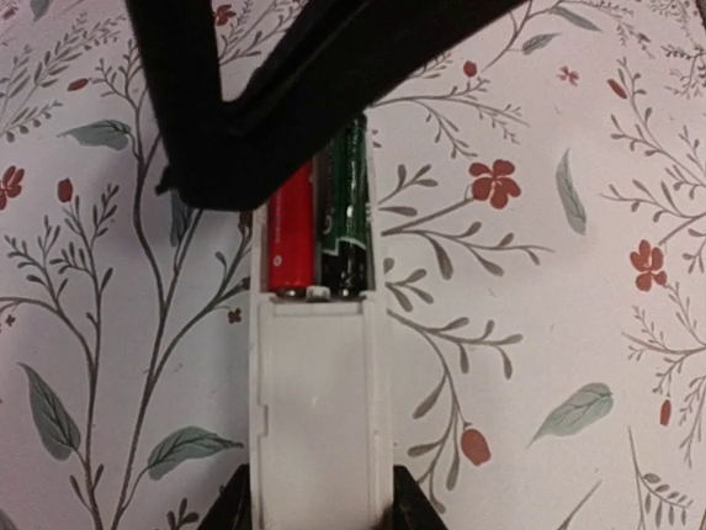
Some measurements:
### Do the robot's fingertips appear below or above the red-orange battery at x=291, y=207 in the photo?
below

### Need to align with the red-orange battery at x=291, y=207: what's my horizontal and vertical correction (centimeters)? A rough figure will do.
left by 1, then up by 6

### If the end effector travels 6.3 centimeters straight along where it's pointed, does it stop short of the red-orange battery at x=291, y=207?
no

